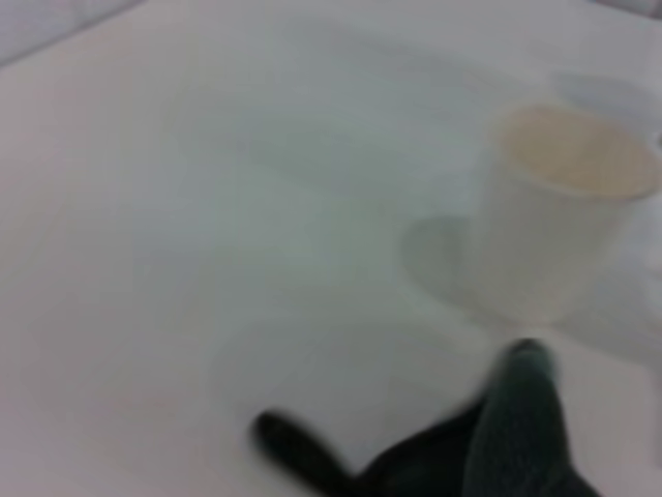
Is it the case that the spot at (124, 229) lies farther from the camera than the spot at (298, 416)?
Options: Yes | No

Yes

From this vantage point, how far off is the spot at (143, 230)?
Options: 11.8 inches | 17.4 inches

11.8 inches

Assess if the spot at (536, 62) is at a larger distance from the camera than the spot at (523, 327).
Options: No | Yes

Yes

